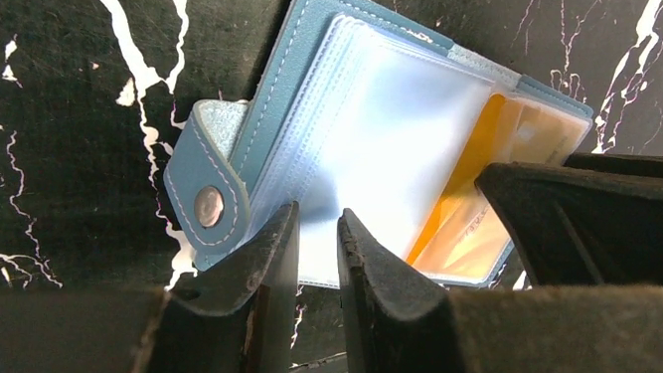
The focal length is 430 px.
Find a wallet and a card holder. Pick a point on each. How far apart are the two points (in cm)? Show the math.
Wallet: at (372, 127), depth ≈ 14.8 cm
Card holder: at (238, 130), depth ≈ 13.2 cm
Gap in the image plane ≈ 4.3 cm
Depth gap = 14.8 − 13.2 = 1.6 cm
Straight-line distance = √(gap in the image plane² + depth gap²) = √(4.3² + 1.6²) = 4.6 cm
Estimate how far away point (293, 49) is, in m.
0.125
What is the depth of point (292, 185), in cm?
14.6
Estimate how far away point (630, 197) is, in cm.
12.4
